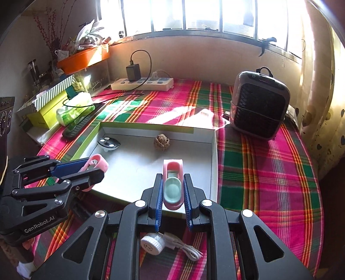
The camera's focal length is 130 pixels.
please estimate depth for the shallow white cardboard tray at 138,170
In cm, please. It's 21.4 cm away.
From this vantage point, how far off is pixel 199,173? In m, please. Somewhere near 0.203 m.
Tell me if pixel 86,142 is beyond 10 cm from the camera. Yes.
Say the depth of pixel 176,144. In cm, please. It's 24.7 cm away.
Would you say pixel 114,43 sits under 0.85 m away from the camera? Yes.
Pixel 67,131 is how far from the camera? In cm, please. I'd say 29.9 cm.
